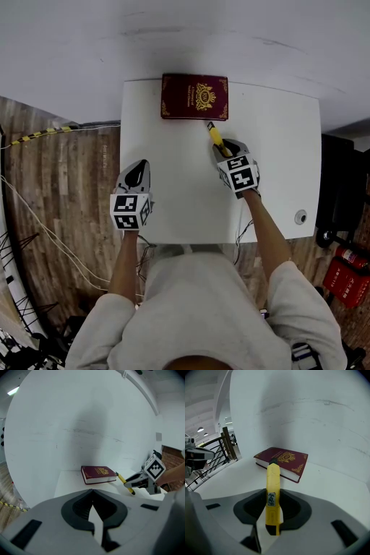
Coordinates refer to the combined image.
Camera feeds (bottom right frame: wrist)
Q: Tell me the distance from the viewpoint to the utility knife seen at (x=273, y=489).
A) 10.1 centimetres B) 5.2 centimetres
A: A
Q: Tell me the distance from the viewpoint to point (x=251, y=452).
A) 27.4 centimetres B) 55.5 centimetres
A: B
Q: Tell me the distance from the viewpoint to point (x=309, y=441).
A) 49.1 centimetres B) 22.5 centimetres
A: B
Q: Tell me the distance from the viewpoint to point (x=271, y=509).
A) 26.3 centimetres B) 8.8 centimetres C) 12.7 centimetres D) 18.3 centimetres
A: B
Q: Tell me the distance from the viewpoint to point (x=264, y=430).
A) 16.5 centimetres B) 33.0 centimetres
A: B
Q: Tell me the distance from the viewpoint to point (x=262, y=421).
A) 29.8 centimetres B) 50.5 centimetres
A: A
